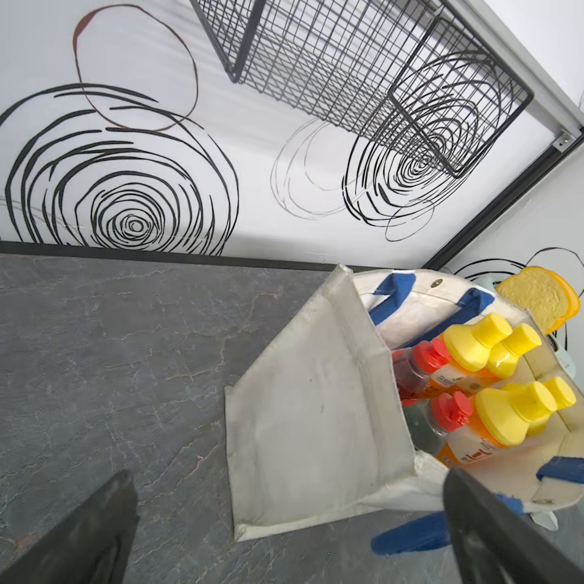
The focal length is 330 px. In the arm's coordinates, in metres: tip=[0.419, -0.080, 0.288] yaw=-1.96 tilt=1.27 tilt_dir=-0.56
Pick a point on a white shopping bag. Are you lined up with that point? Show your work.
White shopping bag: pixel (326, 461)
Going straight down, the gripper lands at: (131, 575)
Offset right in the image ≈ 0.096 m
Offset up in the image ≈ 0.053 m
Image right, in the arm's axes = (cos(yaw), sin(yaw)) = (cos(-1.96), sin(-1.96)) = (-0.379, -0.925)
Image up, in the arm's axes = (-sin(yaw), cos(yaw)) = (0.925, -0.379)
Move = offset right · image right + offset up · image up = 0.096 · (-0.379, -0.925) + 0.053 · (0.925, -0.379) = (0.013, -0.109) m
Goal = tip + move = (0.419, -0.080) + (0.013, -0.109) = (0.432, -0.189) m
Distance to move = √(0.013² + (-0.109)²) = 0.110 m
Lined up (within 0.02 m)? 0.110 ≥ 0.02, so no
